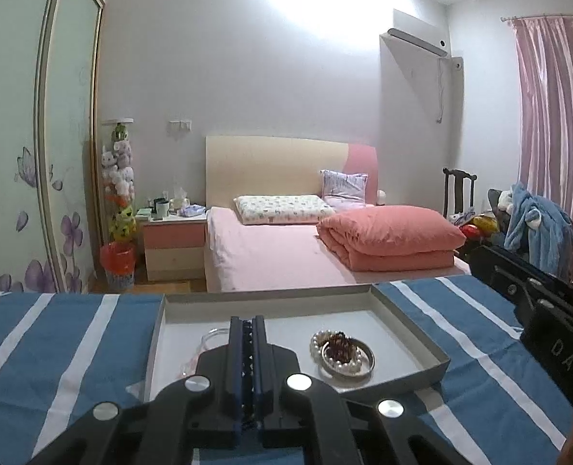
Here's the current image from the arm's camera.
Q: Which object has the greater depth, the surface at (292,130) or the surface at (366,226)?
A: surface at (292,130)
Q: Would you say the surface at (382,229) sits under 3.2 m away from the camera? (yes/no)
A: Yes
Q: Of the surface at (367,175) and the surface at (160,130), which sits deeper in the scene?
A: surface at (367,175)
Q: So how far is the surface at (382,229) from the surface at (366,226), in m?
A: 0.08
Q: depth of the surface at (128,73)
I need it in m.
A: 1.78
Q: What's the straight distance from the surface at (143,285) over to the surface at (367,175), in m?
A: 2.01
Q: What's the camera depth reading for the surface at (143,285), in m?
A: 1.88
Q: Using depth, how far is the surface at (128,73) from the surface at (292,130), in m?
A: 1.38
